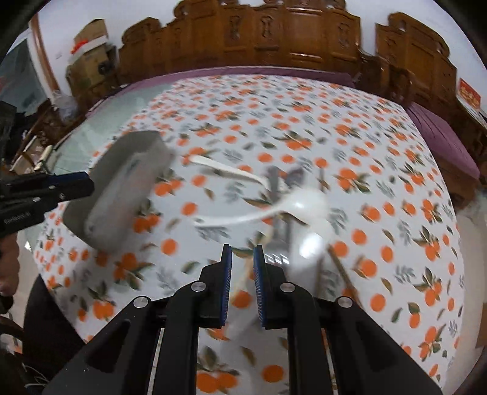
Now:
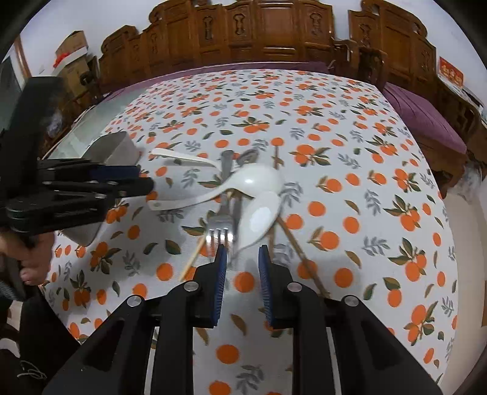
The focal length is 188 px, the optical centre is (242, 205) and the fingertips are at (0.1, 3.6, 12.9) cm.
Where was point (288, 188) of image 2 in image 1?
[334, 214]
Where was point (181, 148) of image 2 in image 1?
[220, 157]
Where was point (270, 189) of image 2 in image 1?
[320, 215]
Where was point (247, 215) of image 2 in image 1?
[299, 241]
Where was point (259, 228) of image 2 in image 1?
[310, 255]
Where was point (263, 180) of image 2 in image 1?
[314, 206]
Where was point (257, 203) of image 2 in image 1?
[309, 229]
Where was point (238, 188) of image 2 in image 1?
[291, 212]
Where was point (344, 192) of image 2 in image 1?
[382, 221]
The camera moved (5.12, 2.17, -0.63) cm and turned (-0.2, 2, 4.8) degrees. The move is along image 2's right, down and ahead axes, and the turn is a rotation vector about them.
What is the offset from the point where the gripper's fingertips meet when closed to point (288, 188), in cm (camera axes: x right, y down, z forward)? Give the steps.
Same point in image 1: (334, 214)
Lens distortion: too large to triangulate
Depth by eye ≈ 22.3 cm
Right of the camera ≈ 5.6 cm
Down from the camera ≈ -2.1 cm
Offset = (right, down, depth) - fingertips = (5.6, -2.1, 22.3) - (0.1, 3.6, 12.9) = (5.5, -5.7, 9.4) cm
Between the fingers? no
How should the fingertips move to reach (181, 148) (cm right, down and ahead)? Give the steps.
Same point in image 1: (220, 157)
Lens distortion: too large to triangulate
Depth by eye ≈ 29.7 cm
Right of the camera ≈ -10.3 cm
Down from the camera ≈ -9.6 cm
Offset = (right, down, depth) - fingertips = (-10.3, -9.6, 29.7) - (0.1, 3.6, 12.9) = (-10.4, -13.2, 16.8) cm
Between the fingers? no
